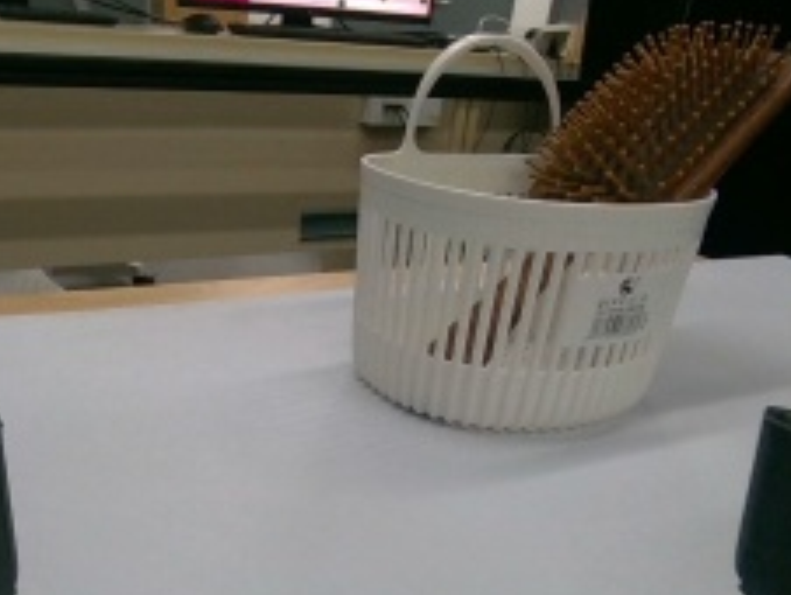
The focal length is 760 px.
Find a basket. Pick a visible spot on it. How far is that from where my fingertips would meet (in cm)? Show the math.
Where the fingertips would meet: at (359, 442), depth ≈ 11.4 cm
Basket: at (519, 292), depth ≈ 30.0 cm
Ahead = object depth − fingertip depth = 30.0 − 11.4 = 18.6 cm
Right of the fingertips ≈ 7.9 cm
Down from the fingertips ≈ -4.7 cm
Straight-line distance = √(ahead² + right² + down²) = √(18.6² + 7.9² + (-4.7)²) = 20.7 cm
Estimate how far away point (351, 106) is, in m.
1.538
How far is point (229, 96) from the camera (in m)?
1.428
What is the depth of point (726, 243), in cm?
117.7
